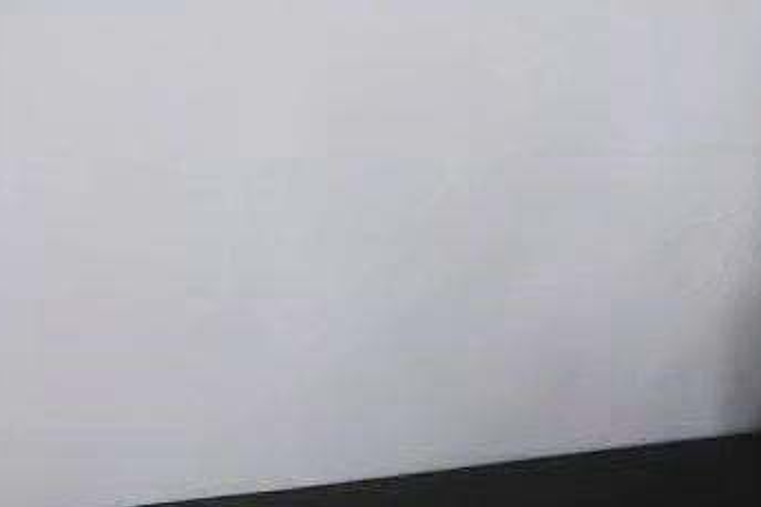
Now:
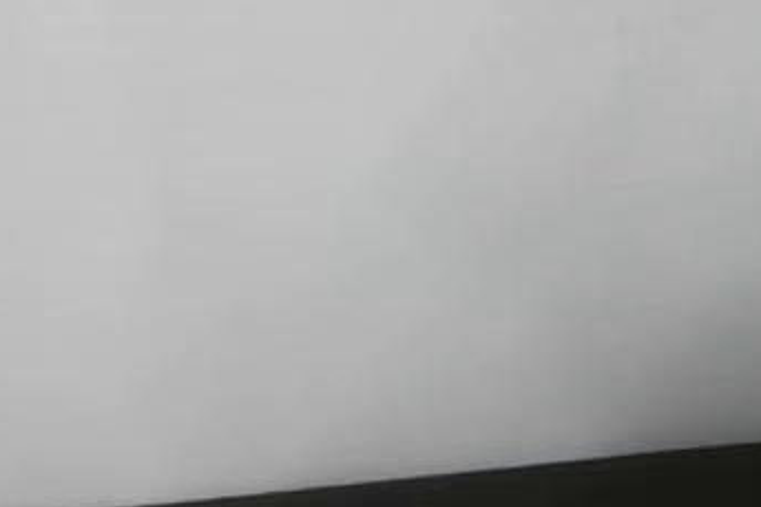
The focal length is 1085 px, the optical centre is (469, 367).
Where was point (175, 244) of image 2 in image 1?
[284, 353]
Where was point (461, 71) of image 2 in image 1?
[412, 274]
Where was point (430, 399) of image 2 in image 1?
[407, 423]
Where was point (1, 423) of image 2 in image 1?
[201, 438]
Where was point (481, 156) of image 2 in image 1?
[423, 309]
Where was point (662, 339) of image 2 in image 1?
[521, 391]
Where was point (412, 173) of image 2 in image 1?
[392, 318]
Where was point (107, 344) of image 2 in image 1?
[251, 399]
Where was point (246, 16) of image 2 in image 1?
[315, 255]
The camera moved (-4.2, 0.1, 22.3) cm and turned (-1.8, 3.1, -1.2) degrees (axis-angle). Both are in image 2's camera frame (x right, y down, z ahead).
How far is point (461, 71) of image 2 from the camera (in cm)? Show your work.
Same point in image 1: (412, 274)
Lens distortion: small
Corrected for the turn = (412, 274) rotated by (1.8, -3.1, 1.2) degrees = (355, 237)
Disparity in y = 237 − 71 = 166 px
Pixels from centre = 237 − 367 = -130 px
Depth = (focal length × move down − pixels from centre × move ahead) ÷ disparity = (1085 × 0.1 − (-130) × 22.3) ÷ 166 = (108.5 − (-2899)) ÷ 166 = 3007.5 ÷ 166 = 18.1 cm
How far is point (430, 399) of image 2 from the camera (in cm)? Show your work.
Same point in image 1: (407, 423)
Lens distortion: small
Corrected for the turn = (407, 423) rotated by (1.8, -3.1, 1.2) degrees = (347, 387)
Disparity in x = 347 − 430 = -83 px
Pixels from centre = 347 − 469 = -122 px
Depth = (focal length × move right − pixels from centre × move ahead) ÷ disparity = (1085 × (-4.2) − (-122) × 22.3) ÷ (-83) = (-4557 − (-2720.6)) ÷ (-83) = -1836.4 ÷ (-83) = 22.1 cm
